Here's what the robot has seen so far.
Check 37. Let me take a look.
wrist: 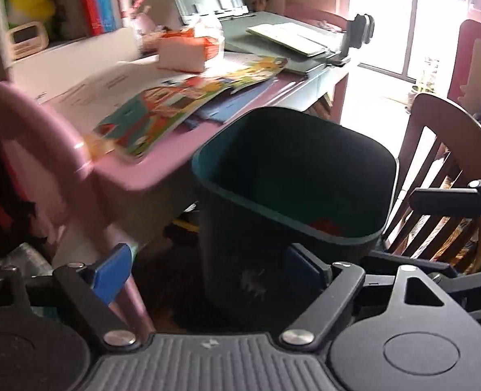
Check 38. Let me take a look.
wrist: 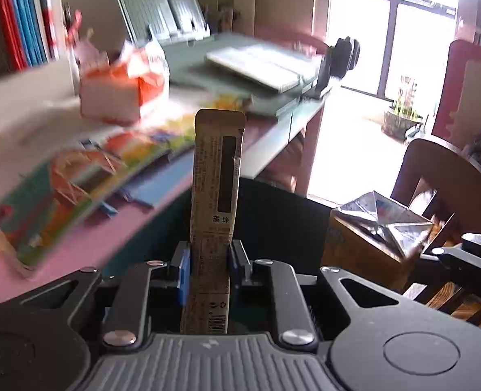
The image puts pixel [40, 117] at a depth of 36.8 centimeters.
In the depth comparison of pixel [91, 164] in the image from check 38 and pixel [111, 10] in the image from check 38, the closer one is pixel [91, 164] in the image from check 38.
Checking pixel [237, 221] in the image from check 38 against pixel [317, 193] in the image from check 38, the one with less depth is pixel [237, 221] in the image from check 38.
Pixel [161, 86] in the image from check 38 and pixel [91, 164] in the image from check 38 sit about 18.6 centimeters from each other.
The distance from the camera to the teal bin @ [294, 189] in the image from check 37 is 51.1 centimeters.
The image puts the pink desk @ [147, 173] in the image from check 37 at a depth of 32.2 centimeters.
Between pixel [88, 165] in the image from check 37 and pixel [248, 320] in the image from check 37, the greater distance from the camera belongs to pixel [248, 320] in the image from check 37.
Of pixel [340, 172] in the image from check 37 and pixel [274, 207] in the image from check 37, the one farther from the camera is pixel [274, 207] in the image from check 37.
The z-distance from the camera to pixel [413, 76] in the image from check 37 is 240.3 centimeters.
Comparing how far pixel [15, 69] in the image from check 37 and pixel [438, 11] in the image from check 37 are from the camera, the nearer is pixel [15, 69] in the image from check 37.
